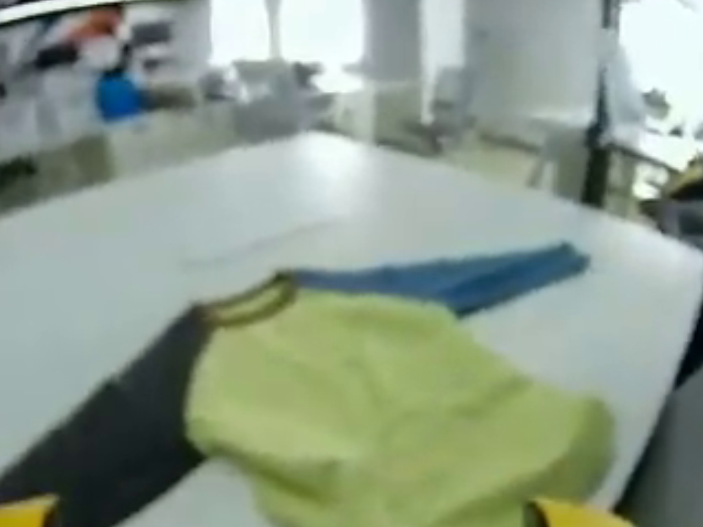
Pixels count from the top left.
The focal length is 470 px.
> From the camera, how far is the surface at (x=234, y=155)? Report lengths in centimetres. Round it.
122 cm.
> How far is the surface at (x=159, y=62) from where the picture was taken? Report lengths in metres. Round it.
4.71 m.
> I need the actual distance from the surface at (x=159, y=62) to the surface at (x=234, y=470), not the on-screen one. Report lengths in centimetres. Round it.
545 cm.
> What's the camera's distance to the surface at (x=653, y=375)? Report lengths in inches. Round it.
17 in.
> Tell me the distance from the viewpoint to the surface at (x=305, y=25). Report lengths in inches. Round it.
204 in.
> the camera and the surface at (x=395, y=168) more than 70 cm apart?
Yes.
